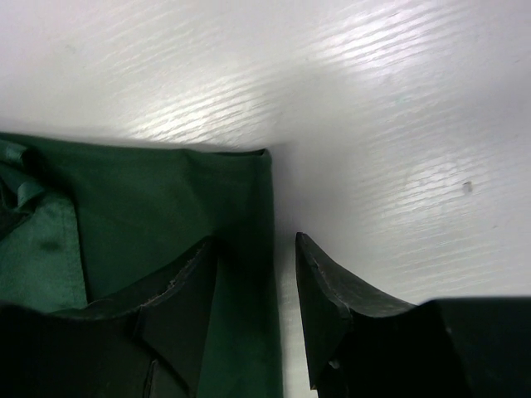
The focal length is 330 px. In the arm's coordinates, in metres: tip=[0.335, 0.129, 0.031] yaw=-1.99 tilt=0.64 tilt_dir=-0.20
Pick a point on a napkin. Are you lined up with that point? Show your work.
Napkin: at (166, 199)
Where the gripper would land if lowered vertically: (255, 243)
Error right in the picture ≈ -0.041 m
Error up in the picture ≈ 0.020 m
Picture right, in the arm's axes = (cos(yaw), sin(yaw)) = (cos(-1.99), sin(-1.99)) = (-0.407, -0.913)
Picture up, in the arm's axes = (-sin(yaw), cos(yaw)) = (0.913, -0.407)
Move = error right * picture right + error up * picture up = -0.041 * (-0.407, -0.913) + 0.020 * (0.913, -0.407) = (0.035, 0.029) m
Target = tip + move = (0.335, 0.129) + (0.035, 0.029) = (0.370, 0.158) m
Distance to move = sqrt(0.035^2 + 0.029^2) = 0.045 m
Lined up (within 0.02 m)? 0.045 >= 0.02, so no
